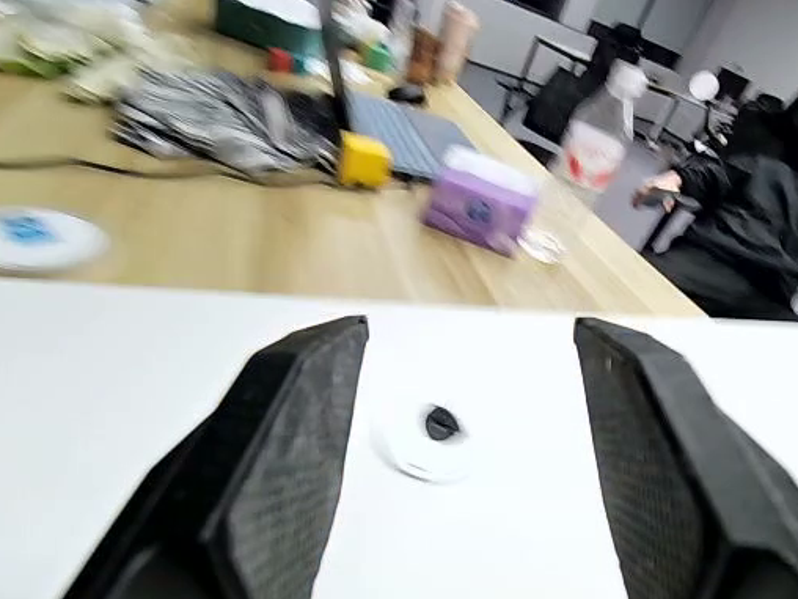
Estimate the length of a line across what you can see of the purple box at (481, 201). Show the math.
True span ≈ 11.5 cm
Edges: (436, 182), (527, 221)
Span in pixels = sqrt((527 - 436)^2 + (221 - 182)^2) = 99 px
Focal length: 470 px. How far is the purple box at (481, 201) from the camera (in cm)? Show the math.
Depth = focal length * true span / span in pixels = 470 * 11.5 / 99 = 54.6 cm
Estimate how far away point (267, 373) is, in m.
0.068
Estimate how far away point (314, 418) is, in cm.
7.3
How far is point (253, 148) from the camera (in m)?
0.520
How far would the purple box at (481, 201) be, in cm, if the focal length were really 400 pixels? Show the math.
Depth = focal length * true span / span in pixels = 400 * 11.5 / 99 = 46.5 cm
